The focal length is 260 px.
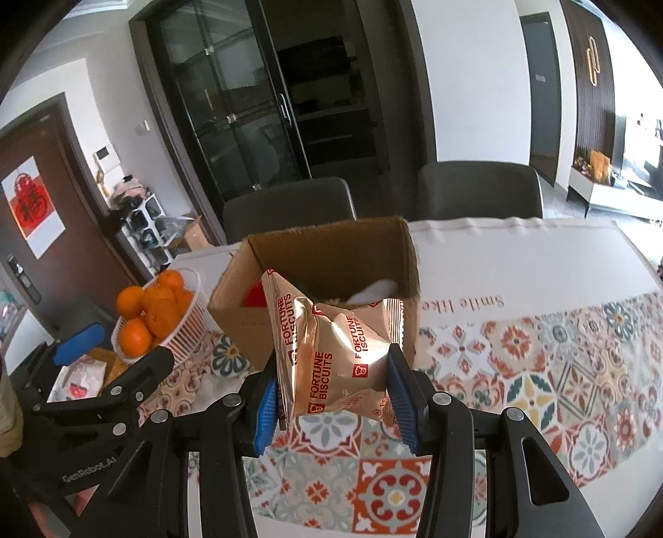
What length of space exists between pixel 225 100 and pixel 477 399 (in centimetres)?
171.9

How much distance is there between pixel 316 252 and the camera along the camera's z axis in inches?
14.65

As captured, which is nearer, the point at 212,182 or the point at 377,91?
the point at 377,91

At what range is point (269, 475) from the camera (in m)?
0.252

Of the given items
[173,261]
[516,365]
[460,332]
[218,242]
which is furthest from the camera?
[218,242]

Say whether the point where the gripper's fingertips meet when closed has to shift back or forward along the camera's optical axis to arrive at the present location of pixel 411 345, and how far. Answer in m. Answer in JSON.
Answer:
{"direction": "forward", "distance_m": 0.132}

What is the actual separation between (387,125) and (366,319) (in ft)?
5.055

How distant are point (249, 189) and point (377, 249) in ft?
4.861

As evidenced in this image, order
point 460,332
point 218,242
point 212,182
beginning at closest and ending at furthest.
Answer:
point 460,332 < point 212,182 < point 218,242

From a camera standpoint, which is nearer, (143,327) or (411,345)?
(411,345)

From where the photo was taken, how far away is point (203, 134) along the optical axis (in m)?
1.276

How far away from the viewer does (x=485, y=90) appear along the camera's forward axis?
2.730 feet

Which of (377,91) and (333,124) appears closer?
(377,91)

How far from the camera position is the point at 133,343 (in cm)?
33.2

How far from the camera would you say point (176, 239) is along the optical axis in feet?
4.884

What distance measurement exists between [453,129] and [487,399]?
1.289 meters

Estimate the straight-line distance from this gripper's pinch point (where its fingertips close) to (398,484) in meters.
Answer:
0.224

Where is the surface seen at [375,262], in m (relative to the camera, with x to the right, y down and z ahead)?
(0.059, -0.032, 0.371)

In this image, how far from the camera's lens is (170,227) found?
1.494m

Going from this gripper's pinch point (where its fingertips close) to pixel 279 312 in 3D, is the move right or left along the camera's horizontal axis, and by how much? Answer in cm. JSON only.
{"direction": "left", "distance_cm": 2.4}

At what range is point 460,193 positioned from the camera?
22.04 inches

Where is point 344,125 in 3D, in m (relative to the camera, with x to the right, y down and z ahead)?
(0.116, -1.942, 2.665)

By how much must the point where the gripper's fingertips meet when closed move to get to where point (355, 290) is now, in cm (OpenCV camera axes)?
(3.1, -2.7, 28.7)

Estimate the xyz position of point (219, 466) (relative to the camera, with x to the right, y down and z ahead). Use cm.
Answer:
(-2.9, 4.5, 4.7)

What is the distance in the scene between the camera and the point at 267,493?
23.4 cm

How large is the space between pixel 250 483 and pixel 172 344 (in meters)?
0.267

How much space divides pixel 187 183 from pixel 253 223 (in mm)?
1201
